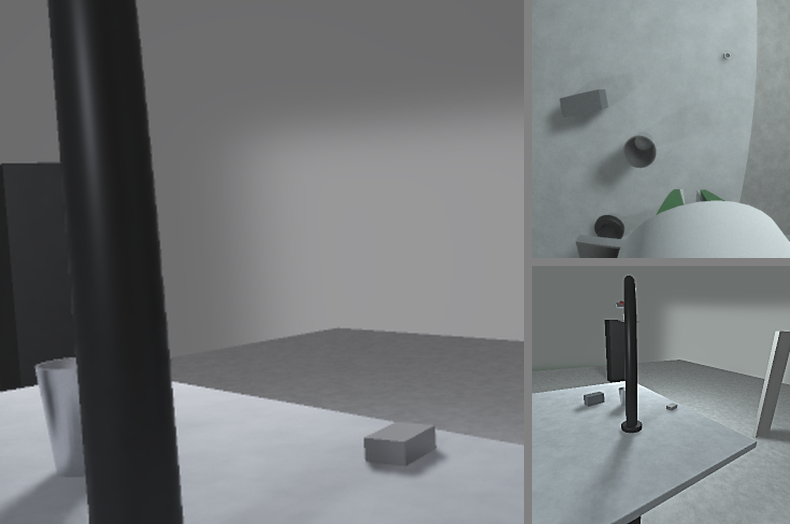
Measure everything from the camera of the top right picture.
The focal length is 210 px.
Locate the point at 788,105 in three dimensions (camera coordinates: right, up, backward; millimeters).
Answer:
(800, 165, -1182)

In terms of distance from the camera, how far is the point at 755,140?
122.8 cm

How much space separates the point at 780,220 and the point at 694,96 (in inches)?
55.05

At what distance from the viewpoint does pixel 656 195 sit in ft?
1.809

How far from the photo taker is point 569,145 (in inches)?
20.88

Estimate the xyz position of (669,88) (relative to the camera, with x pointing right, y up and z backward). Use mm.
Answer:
(19, 97, -500)

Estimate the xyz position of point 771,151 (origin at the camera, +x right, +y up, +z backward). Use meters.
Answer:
(0.711, -0.136, -1.239)

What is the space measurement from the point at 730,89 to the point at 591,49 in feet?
1.175

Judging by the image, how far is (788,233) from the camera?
136.0 cm

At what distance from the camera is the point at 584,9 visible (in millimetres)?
465

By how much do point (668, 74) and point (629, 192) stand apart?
32.1cm

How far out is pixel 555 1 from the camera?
18.10 inches

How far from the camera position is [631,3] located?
0.463m

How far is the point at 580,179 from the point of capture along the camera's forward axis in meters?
0.547

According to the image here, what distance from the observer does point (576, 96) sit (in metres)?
0.452
